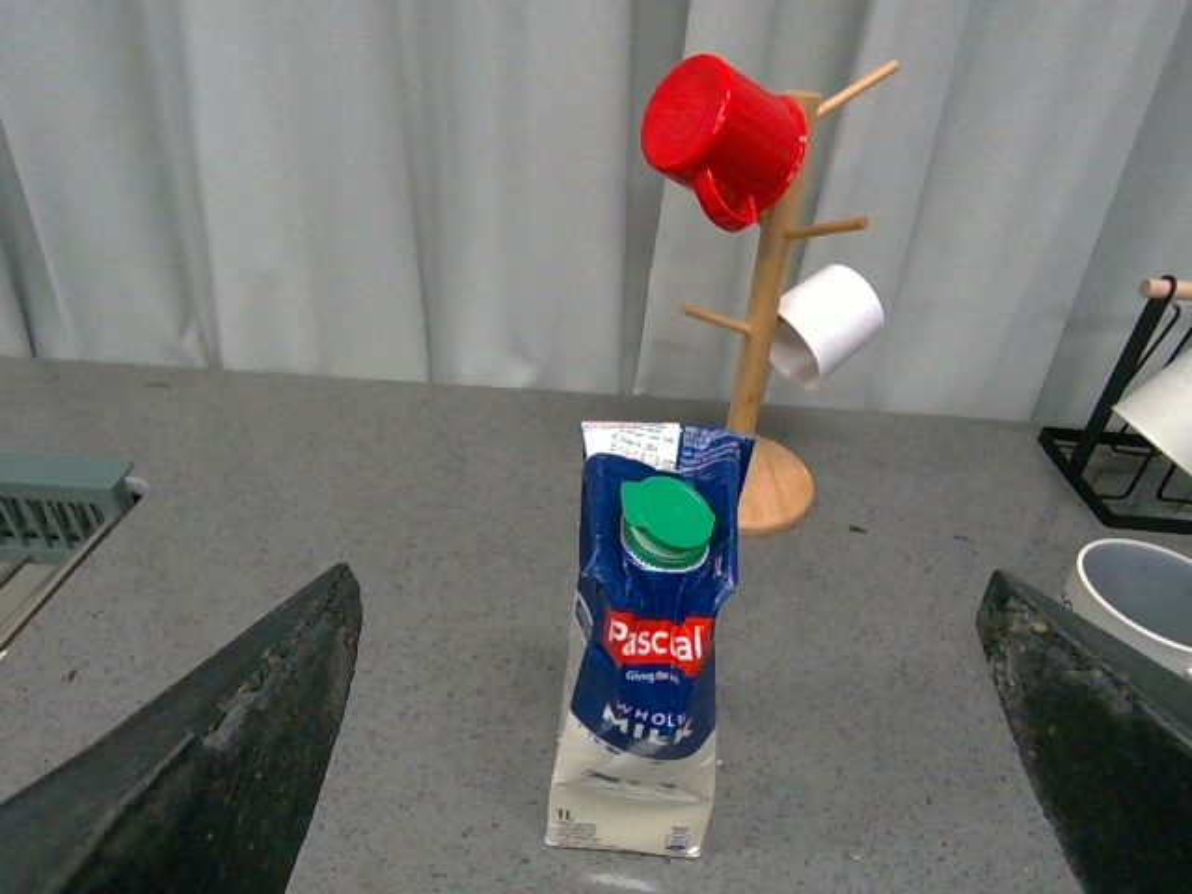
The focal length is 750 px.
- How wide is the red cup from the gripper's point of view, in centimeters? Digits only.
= 6.6
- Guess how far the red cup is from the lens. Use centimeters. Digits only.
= 39.3
